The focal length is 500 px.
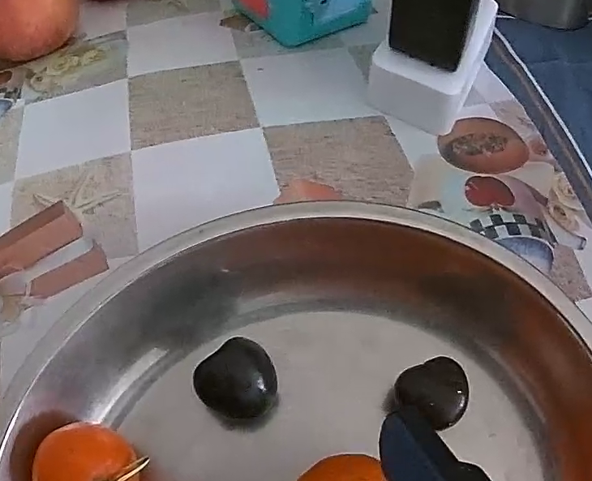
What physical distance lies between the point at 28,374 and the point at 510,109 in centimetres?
27.1

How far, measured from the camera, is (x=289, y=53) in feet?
0.924

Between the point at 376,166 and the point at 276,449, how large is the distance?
0.446 ft

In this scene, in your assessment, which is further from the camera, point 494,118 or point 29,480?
point 494,118

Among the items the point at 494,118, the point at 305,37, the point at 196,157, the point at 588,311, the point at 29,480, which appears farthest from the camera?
the point at 305,37

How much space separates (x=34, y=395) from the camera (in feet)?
0.475

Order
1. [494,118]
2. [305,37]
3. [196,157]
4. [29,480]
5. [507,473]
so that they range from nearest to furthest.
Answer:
[29,480]
[507,473]
[196,157]
[494,118]
[305,37]

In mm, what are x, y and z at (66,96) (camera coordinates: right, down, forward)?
(-132, -88, 263)

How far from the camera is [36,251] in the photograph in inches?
8.19

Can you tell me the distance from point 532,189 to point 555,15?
7.11 inches

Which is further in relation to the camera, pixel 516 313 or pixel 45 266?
pixel 45 266

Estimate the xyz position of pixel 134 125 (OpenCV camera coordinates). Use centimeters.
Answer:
(-8.3, -6.2, 24.7)

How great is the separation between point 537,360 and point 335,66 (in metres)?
0.191

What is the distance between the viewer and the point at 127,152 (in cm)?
23.7

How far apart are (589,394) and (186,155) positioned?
0.674 ft

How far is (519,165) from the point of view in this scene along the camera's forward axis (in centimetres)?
23.9

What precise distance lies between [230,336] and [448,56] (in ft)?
0.540

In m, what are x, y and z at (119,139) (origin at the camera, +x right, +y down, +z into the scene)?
(-0.089, -0.054, 0.242)

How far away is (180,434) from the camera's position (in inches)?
6.58

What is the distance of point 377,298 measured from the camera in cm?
19.0

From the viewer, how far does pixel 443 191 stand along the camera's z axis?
0.748 feet

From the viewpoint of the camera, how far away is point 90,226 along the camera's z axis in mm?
214

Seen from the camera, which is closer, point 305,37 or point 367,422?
point 367,422
